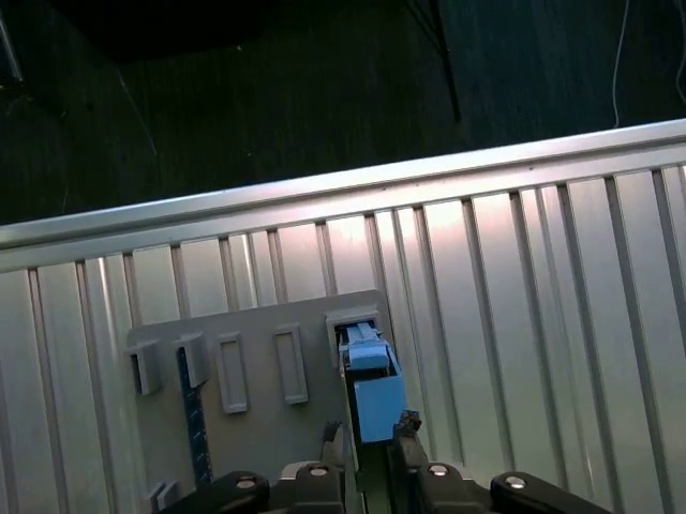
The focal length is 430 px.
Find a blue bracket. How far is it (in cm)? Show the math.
Location: (370, 363)
Edges: (353, 386), (401, 374)
Size in pixels = √((401 − 353)² + (386 − 374)²) = 49 px
True size ≈ 2.1 cm
Depth = focal length × true size / size in pixels = 430 × 2.1 / 49 = 18.4 cm
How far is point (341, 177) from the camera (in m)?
0.34
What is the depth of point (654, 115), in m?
1.20
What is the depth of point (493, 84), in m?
1.19
